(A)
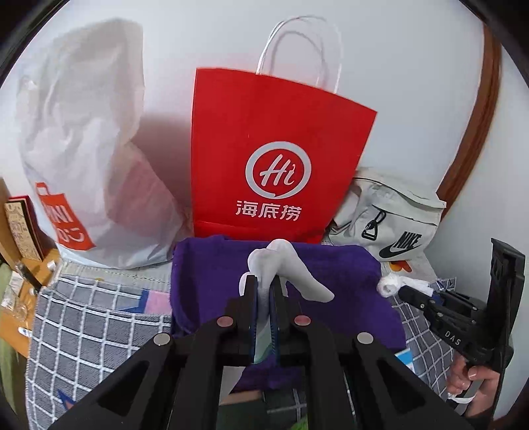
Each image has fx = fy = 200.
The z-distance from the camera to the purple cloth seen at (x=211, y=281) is 0.29 metres.
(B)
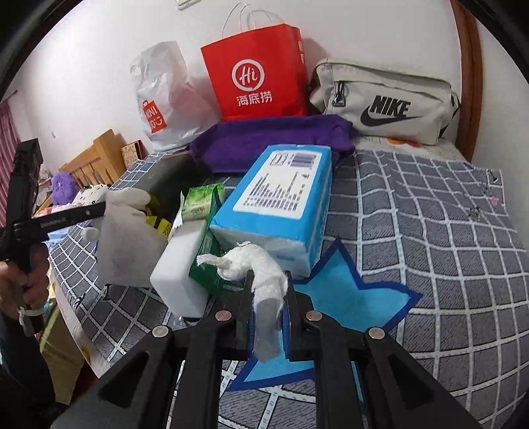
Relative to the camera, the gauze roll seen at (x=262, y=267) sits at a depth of 0.11 metres.
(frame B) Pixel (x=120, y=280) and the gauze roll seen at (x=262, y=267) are 0.16 metres apart.
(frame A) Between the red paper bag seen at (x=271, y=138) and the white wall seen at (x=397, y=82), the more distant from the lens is the white wall.
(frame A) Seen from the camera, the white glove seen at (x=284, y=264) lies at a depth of 0.13 metres.
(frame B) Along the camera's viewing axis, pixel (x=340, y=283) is 0.17 metres out.
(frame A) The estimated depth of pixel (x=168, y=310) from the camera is 0.24 metres.
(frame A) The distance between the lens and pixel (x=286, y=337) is 0.07 metres.
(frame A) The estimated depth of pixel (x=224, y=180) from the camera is 0.26 metres.
